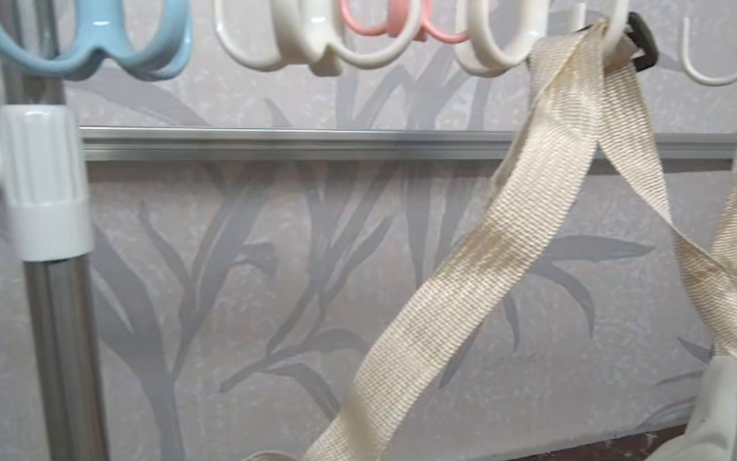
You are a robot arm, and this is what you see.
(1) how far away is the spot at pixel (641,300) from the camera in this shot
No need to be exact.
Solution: 81 centimetres
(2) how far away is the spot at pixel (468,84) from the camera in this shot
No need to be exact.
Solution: 65 centimetres
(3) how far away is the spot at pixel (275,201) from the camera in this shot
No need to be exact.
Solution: 60 centimetres
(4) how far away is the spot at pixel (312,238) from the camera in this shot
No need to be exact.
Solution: 62 centimetres
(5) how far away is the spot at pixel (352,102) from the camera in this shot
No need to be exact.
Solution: 61 centimetres
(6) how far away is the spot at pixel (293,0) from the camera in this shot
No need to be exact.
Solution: 21 centimetres
